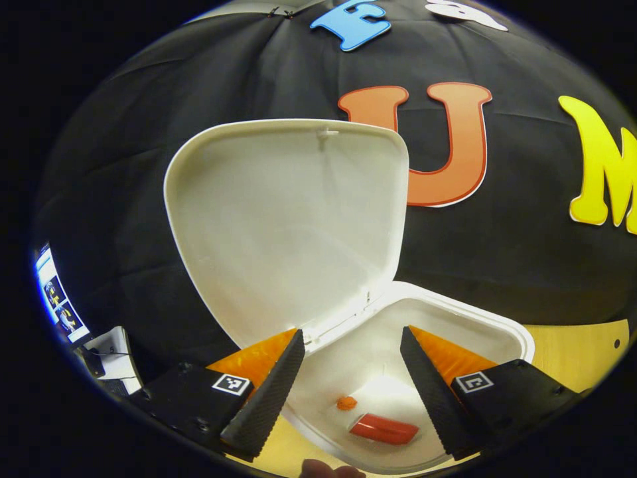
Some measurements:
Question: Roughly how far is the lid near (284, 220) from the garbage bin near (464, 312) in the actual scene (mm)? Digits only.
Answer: 191

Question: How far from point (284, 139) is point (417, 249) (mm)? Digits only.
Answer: 352

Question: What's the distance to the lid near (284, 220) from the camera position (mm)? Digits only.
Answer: 138

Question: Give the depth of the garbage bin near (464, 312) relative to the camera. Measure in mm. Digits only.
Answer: 160

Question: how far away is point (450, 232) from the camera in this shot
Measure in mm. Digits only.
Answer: 329

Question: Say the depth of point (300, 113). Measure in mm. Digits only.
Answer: 422

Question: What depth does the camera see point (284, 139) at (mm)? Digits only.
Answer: 117

